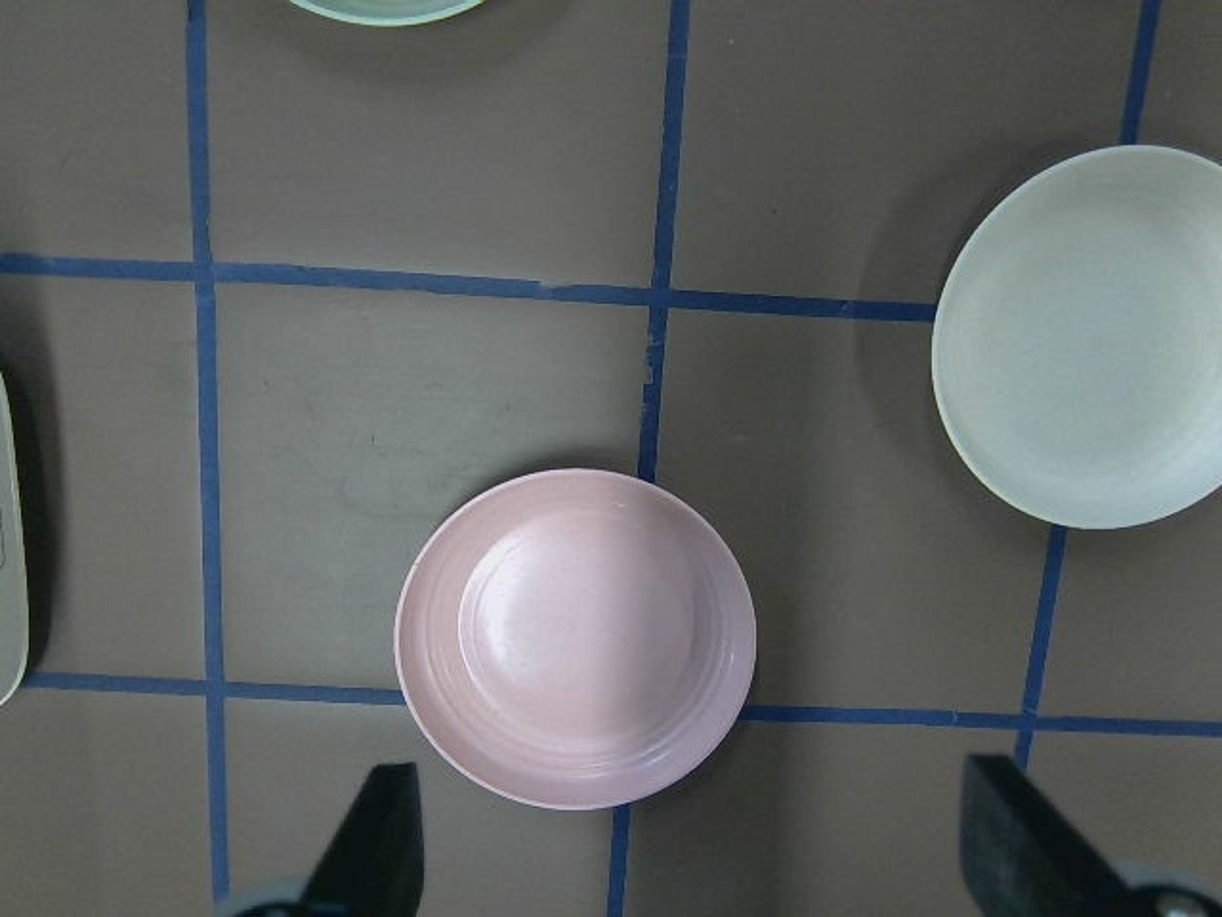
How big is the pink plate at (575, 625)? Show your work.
True size ≈ 20.3 cm
Opposite edges: (396, 639), (753, 639)
Size in the image = 753 - 396 = 357 px
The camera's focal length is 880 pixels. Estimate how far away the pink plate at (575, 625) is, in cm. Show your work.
Depth = focal length * true size / size in the image = 880 * 20.3 / 357 = 50.0 cm
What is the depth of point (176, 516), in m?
0.498
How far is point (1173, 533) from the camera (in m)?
0.515
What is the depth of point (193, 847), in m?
0.542
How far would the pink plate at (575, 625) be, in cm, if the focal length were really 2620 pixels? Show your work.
Depth = focal length * true size / size in the image = 2620 * 20.3 / 357 = 149.0 cm
